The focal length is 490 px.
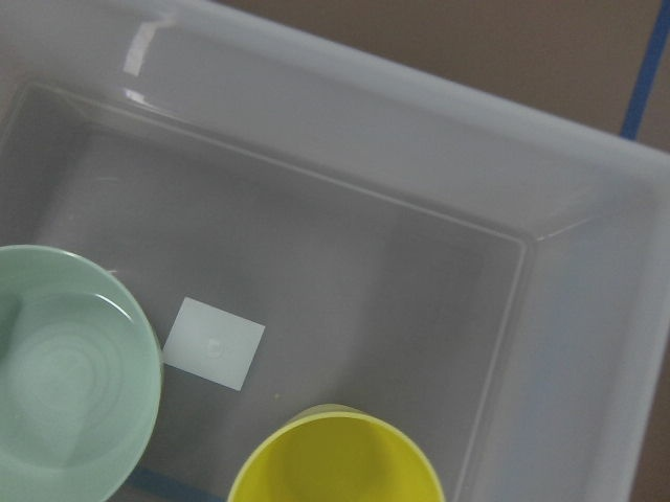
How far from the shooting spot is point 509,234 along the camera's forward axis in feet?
0.88

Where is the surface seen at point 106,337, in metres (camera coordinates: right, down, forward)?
(-0.117, 0.042, 0.247)

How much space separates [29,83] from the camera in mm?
260

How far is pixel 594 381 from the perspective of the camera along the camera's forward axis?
0.615ft

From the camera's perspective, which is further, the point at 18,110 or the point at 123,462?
the point at 18,110

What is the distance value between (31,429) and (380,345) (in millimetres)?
179

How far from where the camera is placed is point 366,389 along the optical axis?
254 mm

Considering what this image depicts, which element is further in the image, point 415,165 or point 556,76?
point 556,76

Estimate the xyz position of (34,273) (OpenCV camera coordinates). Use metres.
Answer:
(-0.143, 0.009, 0.230)

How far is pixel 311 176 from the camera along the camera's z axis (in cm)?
26.6

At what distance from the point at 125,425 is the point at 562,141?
0.768 ft

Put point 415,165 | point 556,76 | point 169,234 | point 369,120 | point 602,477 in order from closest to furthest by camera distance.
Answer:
point 602,477 → point 369,120 → point 415,165 → point 169,234 → point 556,76

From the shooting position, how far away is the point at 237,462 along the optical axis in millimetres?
246

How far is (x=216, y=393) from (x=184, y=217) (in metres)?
0.09

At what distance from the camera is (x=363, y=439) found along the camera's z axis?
0.25 metres

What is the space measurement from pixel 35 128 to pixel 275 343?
17.3 cm

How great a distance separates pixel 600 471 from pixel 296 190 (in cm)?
18.4

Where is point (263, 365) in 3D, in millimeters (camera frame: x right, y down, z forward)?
(-37, 58, 252)

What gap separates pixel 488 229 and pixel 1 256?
235mm

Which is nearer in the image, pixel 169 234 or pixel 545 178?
pixel 545 178

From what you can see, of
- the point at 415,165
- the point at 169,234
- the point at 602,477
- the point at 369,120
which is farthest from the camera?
the point at 169,234

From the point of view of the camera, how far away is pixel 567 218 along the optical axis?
232 millimetres

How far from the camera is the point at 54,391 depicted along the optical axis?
0.24 m
